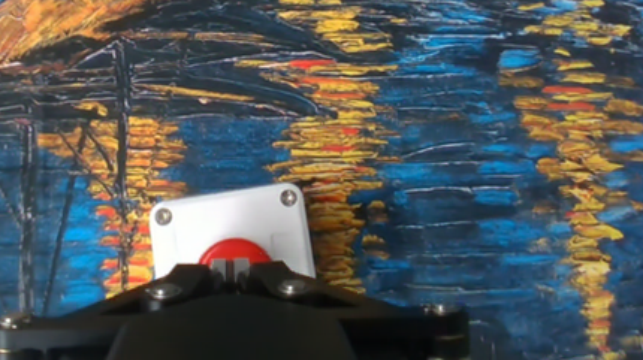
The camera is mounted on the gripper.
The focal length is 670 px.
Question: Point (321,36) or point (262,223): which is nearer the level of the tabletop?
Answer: point (321,36)

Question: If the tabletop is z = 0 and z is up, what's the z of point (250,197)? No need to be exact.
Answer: 6 cm

